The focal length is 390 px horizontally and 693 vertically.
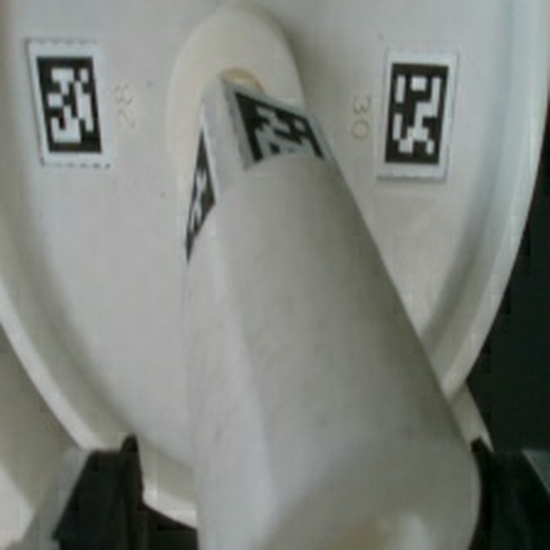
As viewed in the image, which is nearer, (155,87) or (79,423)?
(155,87)

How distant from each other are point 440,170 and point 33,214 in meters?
0.154

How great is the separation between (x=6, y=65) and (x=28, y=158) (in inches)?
0.76

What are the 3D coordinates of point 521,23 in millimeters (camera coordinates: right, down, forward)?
(79, -45, 127)

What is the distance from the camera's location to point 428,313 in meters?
0.158

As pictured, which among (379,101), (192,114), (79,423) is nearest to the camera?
(192,114)

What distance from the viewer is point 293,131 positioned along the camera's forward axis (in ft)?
0.304

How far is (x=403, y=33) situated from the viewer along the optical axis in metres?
0.133

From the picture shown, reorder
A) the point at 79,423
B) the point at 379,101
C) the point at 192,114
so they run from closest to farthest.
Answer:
the point at 192,114
the point at 379,101
the point at 79,423

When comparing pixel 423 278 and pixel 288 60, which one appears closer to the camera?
pixel 288 60

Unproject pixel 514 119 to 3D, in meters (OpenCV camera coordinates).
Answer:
(0.081, -0.029, 0.134)

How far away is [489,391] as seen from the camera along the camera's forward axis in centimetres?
17.1

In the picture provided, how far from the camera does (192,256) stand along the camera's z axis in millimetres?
76

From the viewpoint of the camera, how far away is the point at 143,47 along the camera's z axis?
0.135 meters

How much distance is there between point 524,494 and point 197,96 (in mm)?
99

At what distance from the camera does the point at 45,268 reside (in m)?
0.153

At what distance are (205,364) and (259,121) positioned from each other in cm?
3.8

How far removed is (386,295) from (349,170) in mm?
86

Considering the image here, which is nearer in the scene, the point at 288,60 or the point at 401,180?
the point at 288,60

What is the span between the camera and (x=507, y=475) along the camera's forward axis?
7.3 cm

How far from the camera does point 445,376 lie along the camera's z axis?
0.152 metres

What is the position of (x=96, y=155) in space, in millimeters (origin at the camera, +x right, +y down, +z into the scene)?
(-67, -24, 144)

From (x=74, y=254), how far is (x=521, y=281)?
7.08 inches
